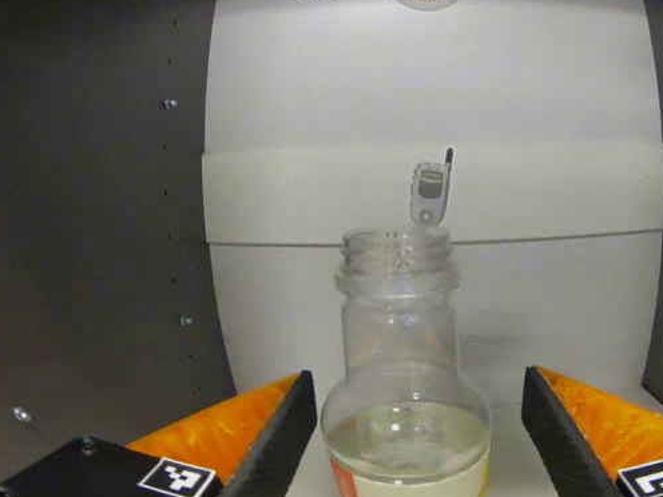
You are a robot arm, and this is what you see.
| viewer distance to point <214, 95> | 31.0 cm |
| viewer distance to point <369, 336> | 13.8 cm |
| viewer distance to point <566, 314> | 28.7 cm |
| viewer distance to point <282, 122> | 30.3 cm |
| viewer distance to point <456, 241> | 29.4 cm |
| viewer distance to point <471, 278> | 29.8 cm |
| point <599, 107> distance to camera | 24.3 cm |
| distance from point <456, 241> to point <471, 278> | 3.4 cm |
